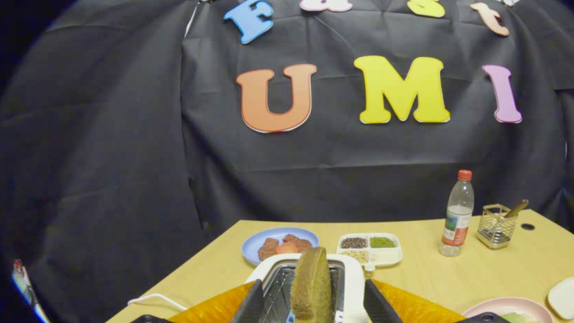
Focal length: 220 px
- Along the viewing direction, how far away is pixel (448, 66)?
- The camera is 64.0 cm from pixel (448, 66).
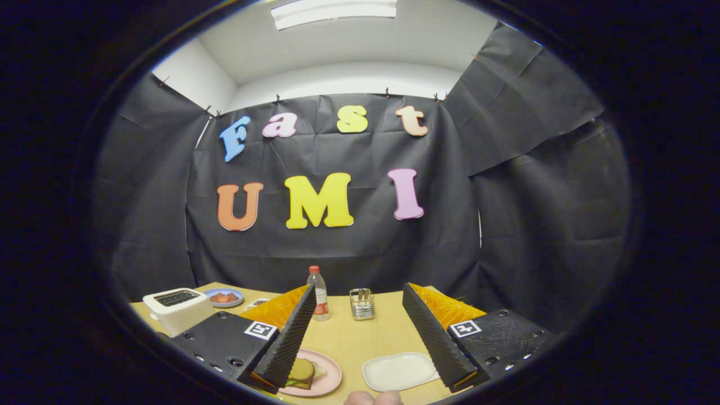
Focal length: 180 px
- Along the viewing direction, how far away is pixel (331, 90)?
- The camera is 111.4 cm from pixel (331, 90).
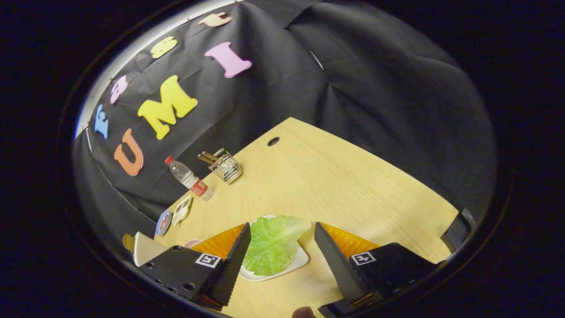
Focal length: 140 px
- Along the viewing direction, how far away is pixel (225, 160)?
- The camera is 44.9 cm from pixel (225, 160).
